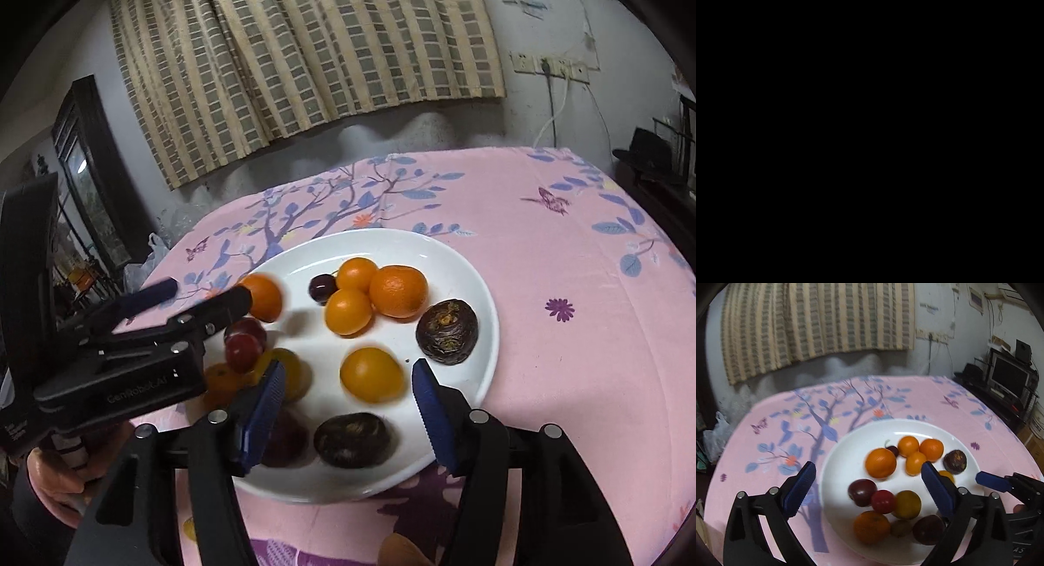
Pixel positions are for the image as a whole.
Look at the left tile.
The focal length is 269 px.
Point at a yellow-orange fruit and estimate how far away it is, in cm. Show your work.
Location: (372, 374)
Endpoints: (373, 346), (373, 404)
Size in pixels = 404 - 346 = 58 px
True size ~ 3.6 cm
Depth = focal length * true size / size in pixels = 269 * 3.6 / 58 = 16.7 cm
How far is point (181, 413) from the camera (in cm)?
20.6
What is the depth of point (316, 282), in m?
0.243
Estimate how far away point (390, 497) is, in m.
0.123
